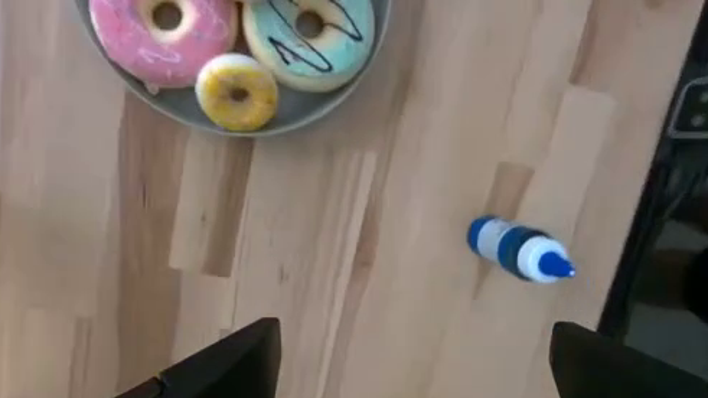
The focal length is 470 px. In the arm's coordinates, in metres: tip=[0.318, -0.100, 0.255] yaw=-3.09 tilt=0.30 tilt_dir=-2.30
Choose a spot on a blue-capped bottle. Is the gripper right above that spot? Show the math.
Blue-capped bottle: at (528, 253)
Going straight down, the gripper lands at: (326, 244)
Error right in the image ≈ 0.116 m
Error up in the image ≈ 0.000 m
Image right, in the arm's axes = (cos(yaw), sin(yaw)) = (cos(-3.09), sin(-3.09)) = (-0.999, -0.052)
Image up, in the arm's axes = (-sin(yaw), cos(yaw)) = (0.052, -0.999)
Move = error right × image right + error up × image up = 0.116 × (-0.999, -0.052) + 0.000 × (0.052, -0.999) = (-0.116, -0.006) m
Target = tip + move = (0.318, -0.100) + (-0.116, -0.006) = (0.202, -0.106) m
Distance to move = √((-0.116)² + (-0.006)²) = 0.116 m
Lined up (within 0.02 m)? 0.116 ≥ 0.02, so no
